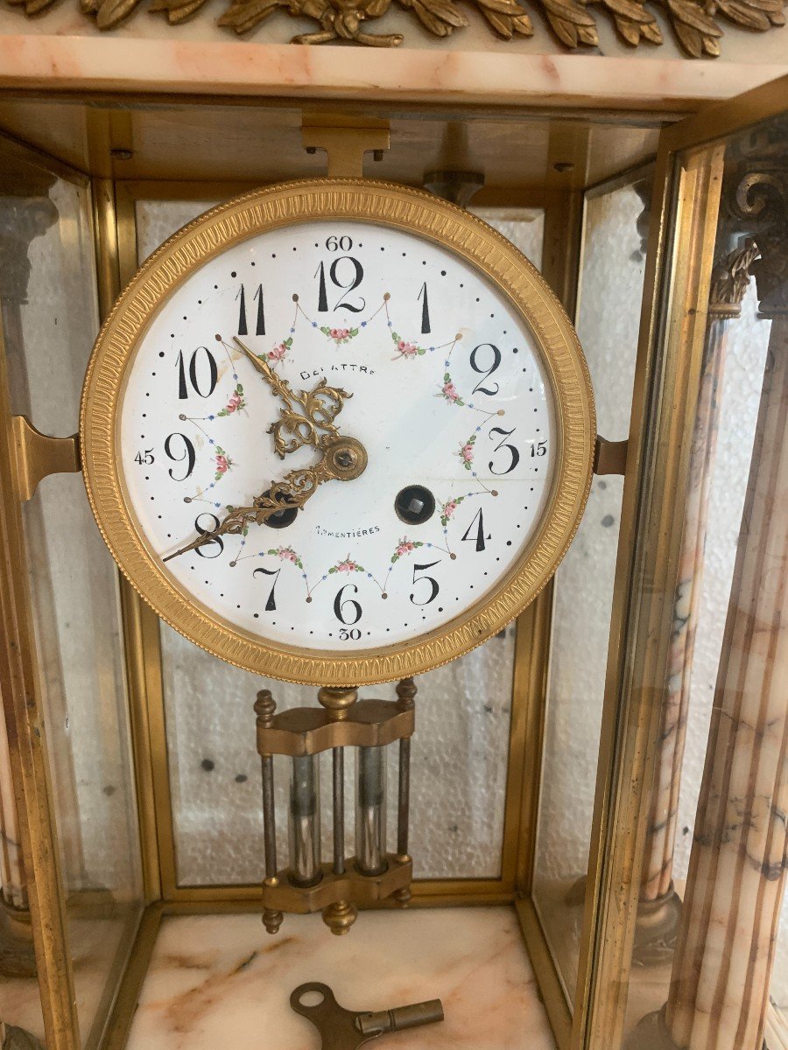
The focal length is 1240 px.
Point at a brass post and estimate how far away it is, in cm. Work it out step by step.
Position in the image: (269, 810)
Edges: (264, 689), (273, 933)
Span in pixels = √((273 - 264)² + (933 - 689)²) = 244 px
Actual span ≈ 6.3 cm
Depth = focal length · actual span / span in pixels = 1240 · 6.3 / 244 = 32.0 cm
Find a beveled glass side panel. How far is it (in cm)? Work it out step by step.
Position in the image: (590, 574)
Edges: (572, 997), (622, 190)
Span in pixels = √((622 - 572)² + (997 - 190)²) = 809 px
Actual span ≈ 21.3 cm
Depth = focal length · actual span / span in pixels = 1240 · 21.3 / 809 = 32.6 cm
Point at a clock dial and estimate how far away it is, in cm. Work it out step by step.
Position in the image: (337, 431)
Edges: (85, 406), (589, 457)
Span in pixels = √((589 - 85)² + (457 - 406)²) = 507 px
Actual span ≈ 11.4 cm
Depth = focal length · actual span / span in pixels = 1240 · 11.4 / 507 = 27.9 cm
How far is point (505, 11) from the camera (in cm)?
24.8
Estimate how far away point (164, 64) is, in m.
0.245
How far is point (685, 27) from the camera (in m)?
0.250
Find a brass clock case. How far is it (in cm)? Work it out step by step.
Position in the image: (408, 220)
Edges: (84, 439), (593, 405)
Span in pixels = √((593 - 84)² + (439 - 405)²) = 510 px
Actual span ≈ 11.3 cm
Depth = focal length · actual span / span in pixels = 1240 · 11.3 / 510 = 27.5 cm
